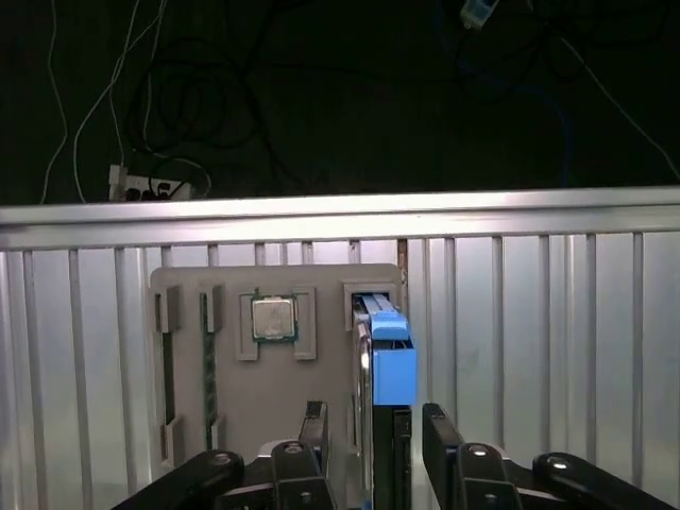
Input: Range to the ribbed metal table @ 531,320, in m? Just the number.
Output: 0.353
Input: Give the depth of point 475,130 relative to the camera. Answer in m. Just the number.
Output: 1.171
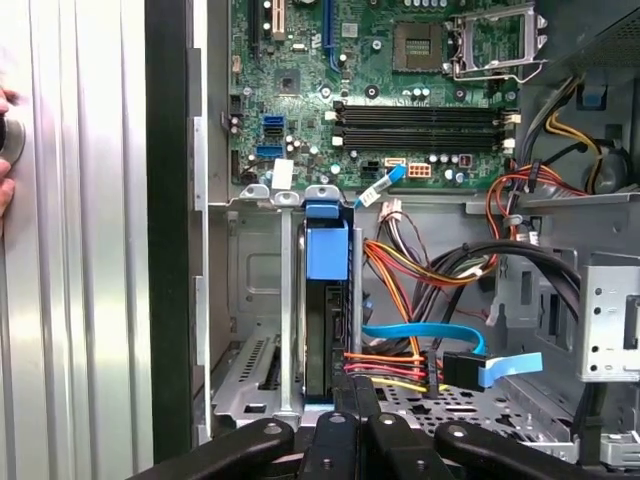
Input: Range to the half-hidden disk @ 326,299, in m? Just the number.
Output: 0.208
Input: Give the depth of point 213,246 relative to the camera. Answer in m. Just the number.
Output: 0.302
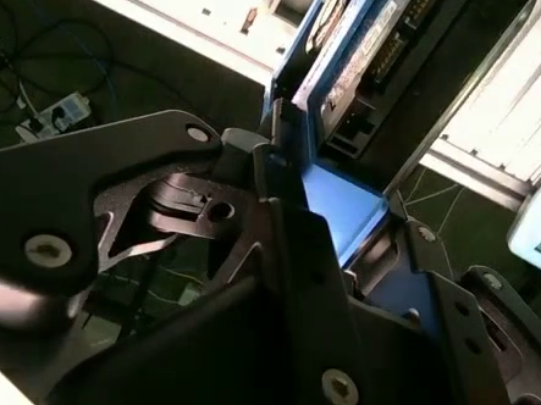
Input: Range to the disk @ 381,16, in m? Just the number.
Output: 0.124
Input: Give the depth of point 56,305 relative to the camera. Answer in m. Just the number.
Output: 0.066
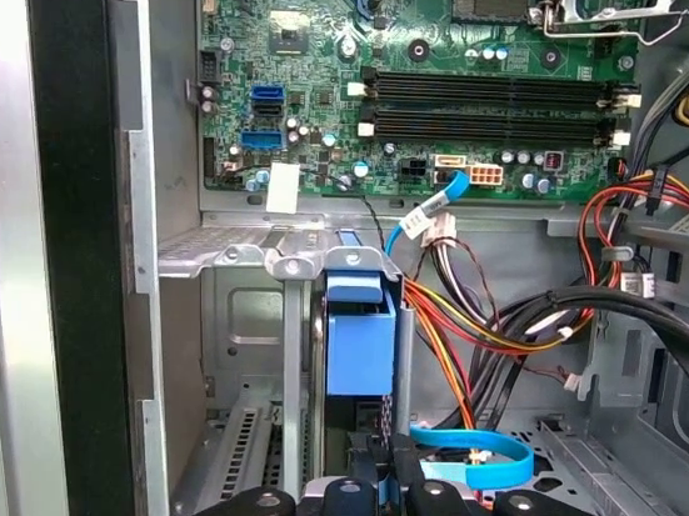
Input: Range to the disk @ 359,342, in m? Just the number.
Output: 0.154
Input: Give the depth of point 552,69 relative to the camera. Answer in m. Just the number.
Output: 0.281
